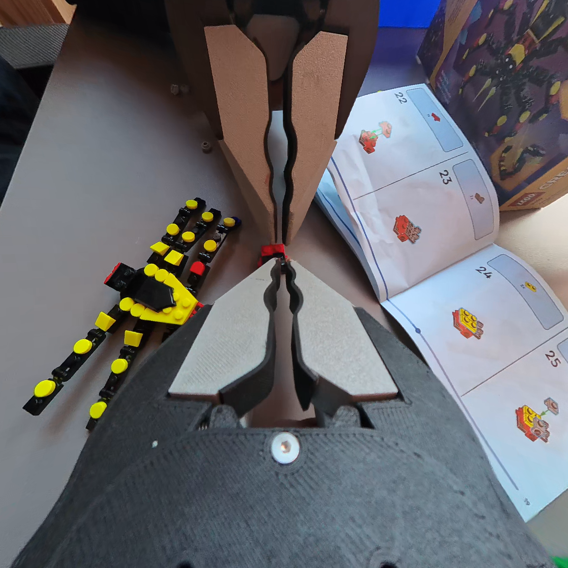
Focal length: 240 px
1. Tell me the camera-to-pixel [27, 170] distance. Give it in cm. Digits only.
19.4
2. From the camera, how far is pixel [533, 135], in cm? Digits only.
15.5
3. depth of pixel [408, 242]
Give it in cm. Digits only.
16.2
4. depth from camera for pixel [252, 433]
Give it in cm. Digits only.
5.2
